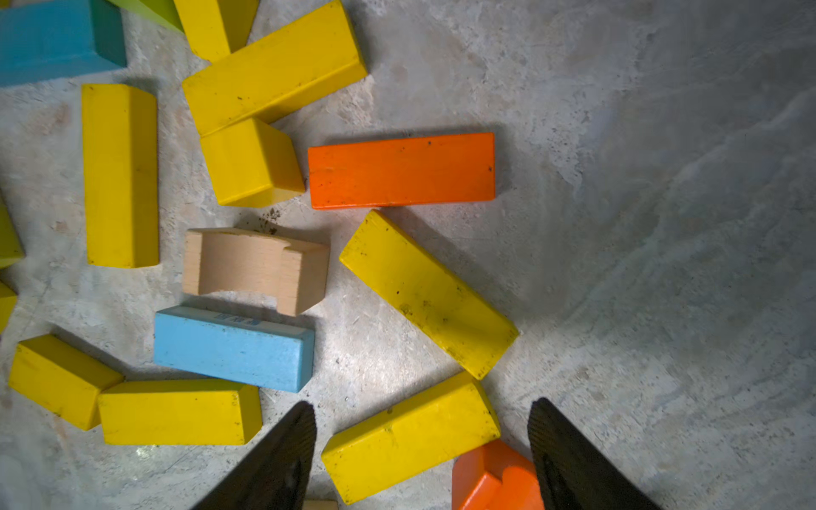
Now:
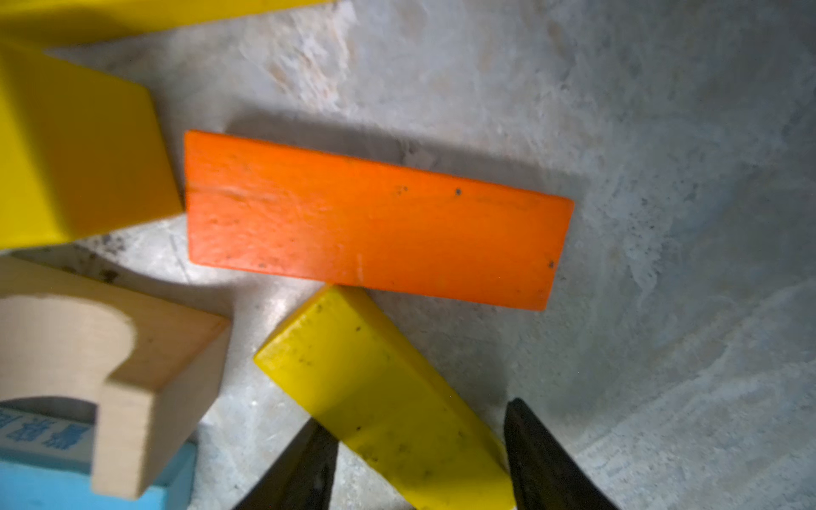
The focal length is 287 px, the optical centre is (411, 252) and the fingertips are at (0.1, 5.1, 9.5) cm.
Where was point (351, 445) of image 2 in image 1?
[395, 305]
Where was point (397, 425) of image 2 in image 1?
[419, 287]
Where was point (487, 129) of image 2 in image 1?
[447, 113]
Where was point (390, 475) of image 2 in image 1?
[422, 325]
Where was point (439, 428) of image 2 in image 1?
[444, 286]
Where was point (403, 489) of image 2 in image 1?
[431, 334]
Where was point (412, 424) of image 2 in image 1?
[427, 286]
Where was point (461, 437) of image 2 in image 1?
[459, 290]
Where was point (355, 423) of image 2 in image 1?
[395, 289]
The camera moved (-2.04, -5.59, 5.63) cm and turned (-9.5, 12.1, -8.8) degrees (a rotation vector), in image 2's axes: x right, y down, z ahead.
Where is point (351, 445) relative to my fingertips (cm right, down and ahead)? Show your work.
In image 1: (395, 305)
Lens distortion: small
Without the rotation = (395, 305) rotated by (9.5, -12.1, 8.8) degrees = (329, 250)
Shift in y = 250 − 445 = -195 px
Pixels from centre = 250 − 252 = -2 px
Depth = (focal length × move down − pixels from centre × move ahead) ÷ shift = (287 × (-5.59) − (-2) × 5.63) ÷ (-195) = (-1604.33 − (-11.26)) ÷ (-195) = -1593.07 ÷ (-195) = 8.2 cm
Right of the camera ≈ -1.7 cm
Down from the camera ≈ 5.1 cm
Offset = (right, down, depth) − fingertips = (-1.7, 5.1, 8.2) − (0.1, 5.1, 9.5) = (-1.8, 0.0, -1.3) cm
Would the fingertips close on that exact spot? yes
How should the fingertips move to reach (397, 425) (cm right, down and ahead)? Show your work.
In image 1: (419, 287)
Lens distortion: small
Without the rotation = (419, 287) rotated by (9.5, -12.1, 8.8) degrees = (356, 236)
Shift in y = 236 − 425 = -189 px
Pixels from centre = 236 − 252 = -16 px
Depth = (focal length × move down − pixels from centre × move ahead) ÷ shift = (287 × (-5.59) − (-16) × 5.63) ÷ (-189) = (-1604.33 − (-90.08)) ÷ (-189) = -1514.25 ÷ (-189) = 8.0 cm
Right of the camera ≈ -0.4 cm
Down from the camera ≈ 4.5 cm
Offset = (right, down, depth) − fingertips = (-0.4, 4.5, 8.0) − (0.1, 5.1, 9.5) = (-0.5, -0.6, -1.5) cm
Would the fingertips close on that exact spot? maybe
